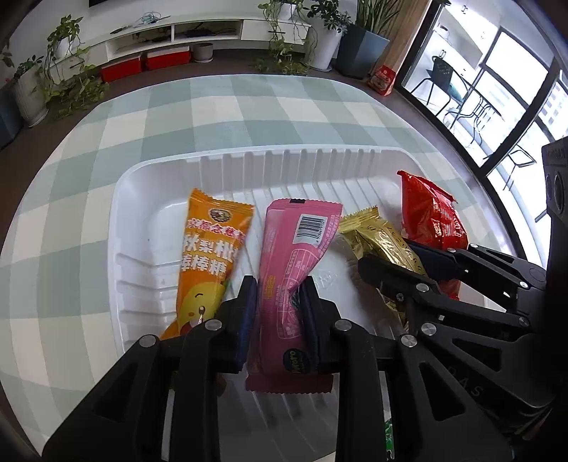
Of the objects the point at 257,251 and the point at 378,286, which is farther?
the point at 257,251

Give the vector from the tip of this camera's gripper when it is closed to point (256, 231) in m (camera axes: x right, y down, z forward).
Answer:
(-0.014, -0.032, 0.024)

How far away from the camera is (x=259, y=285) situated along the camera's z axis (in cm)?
11.3

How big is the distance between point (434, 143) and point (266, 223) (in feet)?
6.624

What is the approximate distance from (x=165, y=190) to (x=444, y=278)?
20.6 centimetres

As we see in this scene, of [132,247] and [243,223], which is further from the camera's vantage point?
[243,223]

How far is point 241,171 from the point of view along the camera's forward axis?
15.5cm

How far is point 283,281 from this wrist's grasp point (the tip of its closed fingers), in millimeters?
26

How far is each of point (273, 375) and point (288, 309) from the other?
0.036 m

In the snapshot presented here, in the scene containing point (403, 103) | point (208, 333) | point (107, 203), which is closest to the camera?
point (208, 333)

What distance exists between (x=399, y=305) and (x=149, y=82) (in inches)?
66.40

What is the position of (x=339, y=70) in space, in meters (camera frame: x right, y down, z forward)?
(0.596, -1.504, 1.640)

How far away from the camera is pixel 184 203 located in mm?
152

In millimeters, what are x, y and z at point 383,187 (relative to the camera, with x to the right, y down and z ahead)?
(112, -42, 208)

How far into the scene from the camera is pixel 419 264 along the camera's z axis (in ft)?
0.417

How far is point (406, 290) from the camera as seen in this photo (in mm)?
100

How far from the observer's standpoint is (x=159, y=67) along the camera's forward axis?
1.172 meters

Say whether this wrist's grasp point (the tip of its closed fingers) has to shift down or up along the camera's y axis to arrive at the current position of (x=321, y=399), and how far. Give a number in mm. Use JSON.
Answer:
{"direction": "down", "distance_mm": 73}

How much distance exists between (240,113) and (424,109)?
8.118ft

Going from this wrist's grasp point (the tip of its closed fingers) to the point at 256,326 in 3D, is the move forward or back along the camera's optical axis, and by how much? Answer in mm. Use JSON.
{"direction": "back", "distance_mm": 30}

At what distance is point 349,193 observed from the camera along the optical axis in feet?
0.629

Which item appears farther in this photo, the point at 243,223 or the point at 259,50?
the point at 259,50

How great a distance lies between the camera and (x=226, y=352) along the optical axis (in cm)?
6.6

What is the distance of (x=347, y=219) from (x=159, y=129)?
199 millimetres

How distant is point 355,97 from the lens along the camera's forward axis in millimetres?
297

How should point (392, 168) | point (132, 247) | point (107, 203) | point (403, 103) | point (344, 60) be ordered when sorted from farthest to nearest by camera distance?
point (403, 103) > point (344, 60) > point (392, 168) > point (107, 203) > point (132, 247)

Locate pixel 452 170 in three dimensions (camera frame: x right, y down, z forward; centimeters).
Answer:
(30.2, -9.9, 27.8)
